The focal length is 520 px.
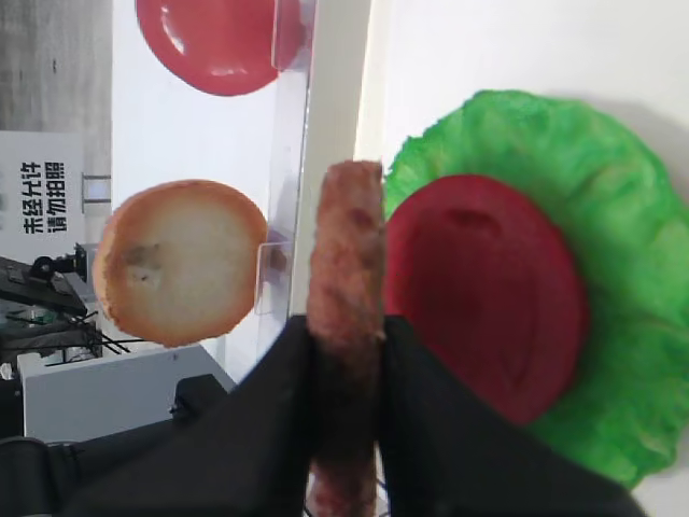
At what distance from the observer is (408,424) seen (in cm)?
7.8

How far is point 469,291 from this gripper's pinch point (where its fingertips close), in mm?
51

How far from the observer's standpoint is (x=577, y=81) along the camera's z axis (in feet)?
0.528

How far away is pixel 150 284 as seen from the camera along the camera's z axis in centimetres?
28.2

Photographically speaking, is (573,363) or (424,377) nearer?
(424,377)

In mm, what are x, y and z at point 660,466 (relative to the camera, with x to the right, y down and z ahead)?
(74, 53, 125)

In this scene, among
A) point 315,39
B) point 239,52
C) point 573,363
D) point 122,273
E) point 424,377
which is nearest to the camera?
point 424,377

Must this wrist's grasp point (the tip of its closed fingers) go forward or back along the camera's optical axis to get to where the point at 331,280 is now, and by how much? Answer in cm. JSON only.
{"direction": "back", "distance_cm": 2.0}

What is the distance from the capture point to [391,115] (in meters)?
0.227

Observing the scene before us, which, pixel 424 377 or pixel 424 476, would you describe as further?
pixel 424 377

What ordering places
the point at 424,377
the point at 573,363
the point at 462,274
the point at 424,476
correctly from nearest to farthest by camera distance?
the point at 424,476 < the point at 424,377 < the point at 573,363 < the point at 462,274

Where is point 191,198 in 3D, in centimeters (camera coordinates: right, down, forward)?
(-8.5, -2.4, 28.6)

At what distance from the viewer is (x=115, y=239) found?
26.9 cm

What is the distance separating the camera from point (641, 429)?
131 mm

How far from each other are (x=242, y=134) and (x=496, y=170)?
247 millimetres

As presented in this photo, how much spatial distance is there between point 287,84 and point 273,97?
0.249 feet

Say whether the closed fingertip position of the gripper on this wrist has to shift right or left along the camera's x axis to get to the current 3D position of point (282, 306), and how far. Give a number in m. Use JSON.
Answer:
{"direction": "left", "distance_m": 0.034}

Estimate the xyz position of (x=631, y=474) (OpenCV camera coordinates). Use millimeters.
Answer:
(71, 58, 132)

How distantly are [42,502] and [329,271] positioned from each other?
0.369 m

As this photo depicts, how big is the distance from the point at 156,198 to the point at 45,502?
24.0 centimetres

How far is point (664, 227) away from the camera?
4.80 inches

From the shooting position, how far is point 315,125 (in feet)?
0.795

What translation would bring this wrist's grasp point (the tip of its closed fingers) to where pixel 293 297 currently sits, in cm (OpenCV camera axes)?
(-2.7, 0.3, 14.7)

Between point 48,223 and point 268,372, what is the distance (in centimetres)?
363.3

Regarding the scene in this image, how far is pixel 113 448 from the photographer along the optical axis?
0.398m

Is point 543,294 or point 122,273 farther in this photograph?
point 122,273

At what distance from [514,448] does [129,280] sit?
0.815ft
